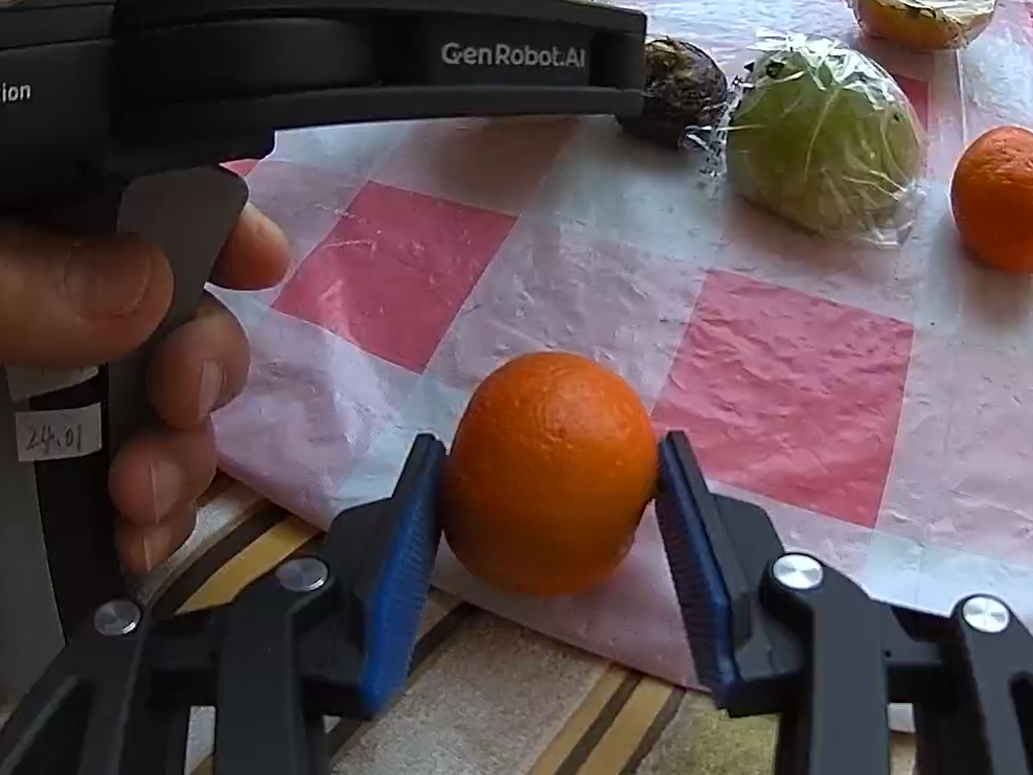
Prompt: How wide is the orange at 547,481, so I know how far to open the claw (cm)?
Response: approx. 3.4 cm

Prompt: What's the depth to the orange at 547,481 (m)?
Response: approx. 0.097 m

